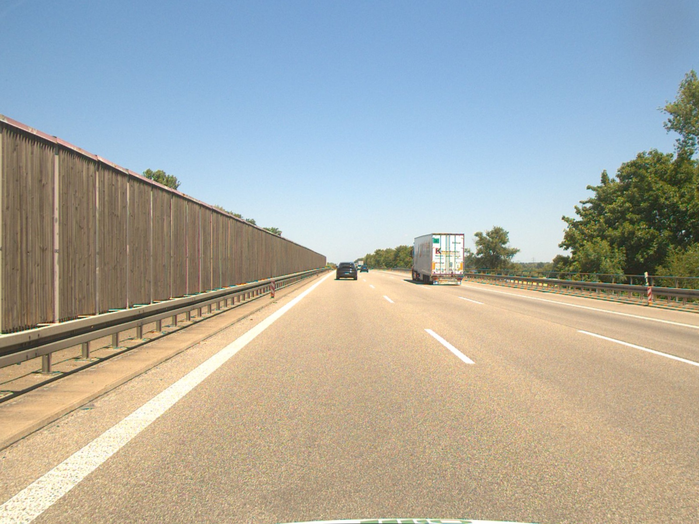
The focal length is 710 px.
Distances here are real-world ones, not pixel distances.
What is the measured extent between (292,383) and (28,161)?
18.1 ft

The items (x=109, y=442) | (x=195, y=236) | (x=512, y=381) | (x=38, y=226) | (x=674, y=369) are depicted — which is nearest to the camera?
(x=109, y=442)

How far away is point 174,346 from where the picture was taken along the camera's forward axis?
40.0 ft

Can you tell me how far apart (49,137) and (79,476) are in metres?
8.05

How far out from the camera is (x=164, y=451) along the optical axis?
585cm

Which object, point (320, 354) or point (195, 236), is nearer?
point (320, 354)

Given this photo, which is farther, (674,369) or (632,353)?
(632,353)

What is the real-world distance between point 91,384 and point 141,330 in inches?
181

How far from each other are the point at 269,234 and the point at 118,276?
30.4 metres

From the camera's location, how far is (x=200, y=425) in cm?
672

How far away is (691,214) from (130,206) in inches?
1441

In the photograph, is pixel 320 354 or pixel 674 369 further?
pixel 320 354

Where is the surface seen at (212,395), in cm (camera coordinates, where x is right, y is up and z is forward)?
(-159, -147, 825)

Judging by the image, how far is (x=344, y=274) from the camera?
64545mm

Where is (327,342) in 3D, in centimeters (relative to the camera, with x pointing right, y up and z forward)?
(-42, -150, 1382)

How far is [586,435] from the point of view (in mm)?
6335

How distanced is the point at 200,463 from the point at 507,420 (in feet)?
10.1

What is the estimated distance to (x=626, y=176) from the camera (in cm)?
5051

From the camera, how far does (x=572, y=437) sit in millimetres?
6277

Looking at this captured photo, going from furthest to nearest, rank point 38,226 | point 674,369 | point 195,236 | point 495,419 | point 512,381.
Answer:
point 195,236 → point 38,226 → point 674,369 → point 512,381 → point 495,419

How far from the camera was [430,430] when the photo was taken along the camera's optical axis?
21.7 feet

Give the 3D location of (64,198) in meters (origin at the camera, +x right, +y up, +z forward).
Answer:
(-4.93, 1.04, 12.42)

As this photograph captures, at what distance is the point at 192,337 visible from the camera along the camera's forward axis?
1373cm
